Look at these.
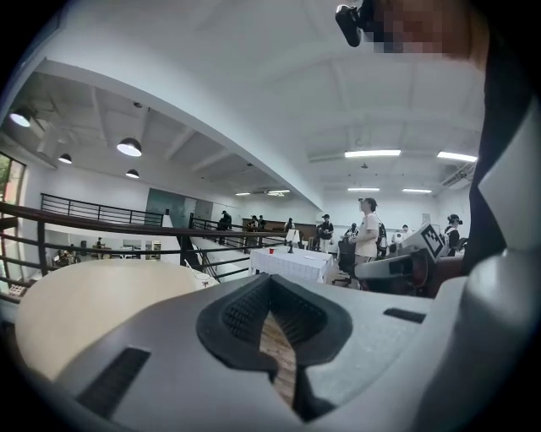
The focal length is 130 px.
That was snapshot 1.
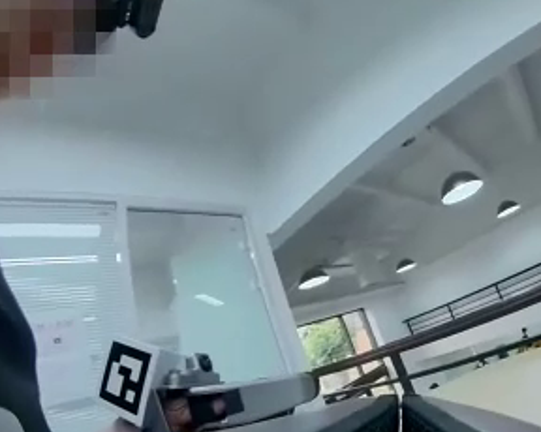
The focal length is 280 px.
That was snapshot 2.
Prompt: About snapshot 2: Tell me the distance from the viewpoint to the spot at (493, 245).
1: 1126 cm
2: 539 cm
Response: 2

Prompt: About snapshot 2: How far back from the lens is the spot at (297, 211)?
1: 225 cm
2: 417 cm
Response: 1

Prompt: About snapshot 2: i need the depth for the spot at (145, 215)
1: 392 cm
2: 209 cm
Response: 2

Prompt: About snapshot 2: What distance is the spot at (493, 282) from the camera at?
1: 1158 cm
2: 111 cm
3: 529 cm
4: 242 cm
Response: 3

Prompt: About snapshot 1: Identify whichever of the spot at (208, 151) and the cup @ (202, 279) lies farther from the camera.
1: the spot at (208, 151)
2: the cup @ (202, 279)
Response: 1

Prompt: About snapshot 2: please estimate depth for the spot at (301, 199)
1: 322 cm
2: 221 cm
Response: 2

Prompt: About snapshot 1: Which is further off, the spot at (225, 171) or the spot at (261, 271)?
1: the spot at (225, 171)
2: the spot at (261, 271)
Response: 1

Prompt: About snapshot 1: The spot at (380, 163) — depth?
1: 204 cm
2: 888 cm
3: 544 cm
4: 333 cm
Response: 4

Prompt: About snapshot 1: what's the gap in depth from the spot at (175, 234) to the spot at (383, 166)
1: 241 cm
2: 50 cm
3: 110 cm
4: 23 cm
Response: 1

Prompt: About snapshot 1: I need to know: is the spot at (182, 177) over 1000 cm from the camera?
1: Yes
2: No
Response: 2

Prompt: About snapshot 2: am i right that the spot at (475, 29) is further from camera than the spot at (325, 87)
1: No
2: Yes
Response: 1

